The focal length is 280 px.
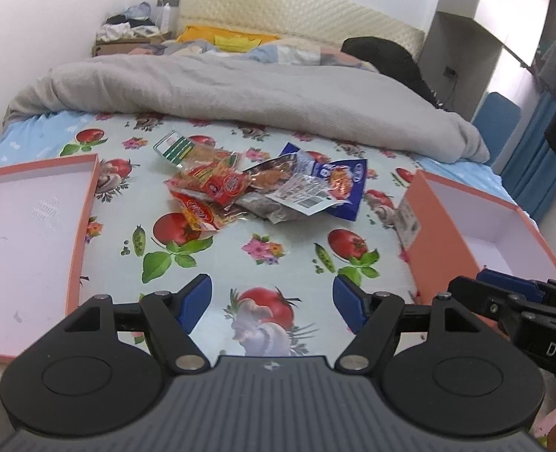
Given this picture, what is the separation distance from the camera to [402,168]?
26.78 inches

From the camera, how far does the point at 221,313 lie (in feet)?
0.961

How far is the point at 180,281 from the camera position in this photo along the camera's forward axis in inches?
12.12

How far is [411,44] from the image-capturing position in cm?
161.2

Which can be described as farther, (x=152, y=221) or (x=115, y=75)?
(x=115, y=75)

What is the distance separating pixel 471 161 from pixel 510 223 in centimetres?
59.5

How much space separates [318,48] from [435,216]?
0.922 m

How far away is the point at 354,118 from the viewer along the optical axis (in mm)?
681

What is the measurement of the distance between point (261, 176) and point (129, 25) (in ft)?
5.535

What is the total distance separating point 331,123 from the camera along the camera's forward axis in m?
0.668

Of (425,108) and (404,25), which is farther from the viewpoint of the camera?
(404,25)

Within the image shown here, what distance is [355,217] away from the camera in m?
0.448

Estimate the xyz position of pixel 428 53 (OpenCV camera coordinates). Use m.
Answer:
(1.209, -1.353, 1.650)

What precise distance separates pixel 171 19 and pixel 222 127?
1.629 m

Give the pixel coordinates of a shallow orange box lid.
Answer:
[32, 220]

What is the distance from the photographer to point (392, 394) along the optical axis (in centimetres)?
4.8

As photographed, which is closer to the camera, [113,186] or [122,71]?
[113,186]

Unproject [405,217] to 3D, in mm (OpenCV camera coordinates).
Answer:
(225, -14, 456)
